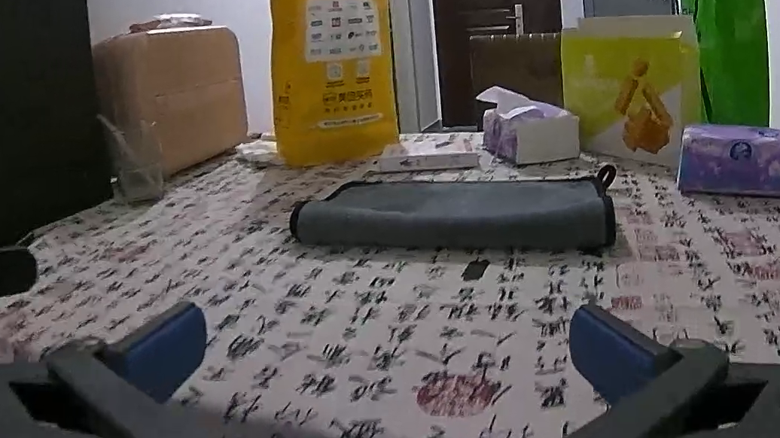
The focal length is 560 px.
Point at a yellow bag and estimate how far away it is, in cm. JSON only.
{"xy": [332, 63], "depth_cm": 80.0}
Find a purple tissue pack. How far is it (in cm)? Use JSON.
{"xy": [720, 158], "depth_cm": 52.7}
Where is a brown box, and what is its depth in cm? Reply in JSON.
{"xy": [177, 80], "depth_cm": 83.7}
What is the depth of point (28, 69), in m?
0.61
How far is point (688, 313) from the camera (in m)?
0.33
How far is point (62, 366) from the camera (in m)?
0.07
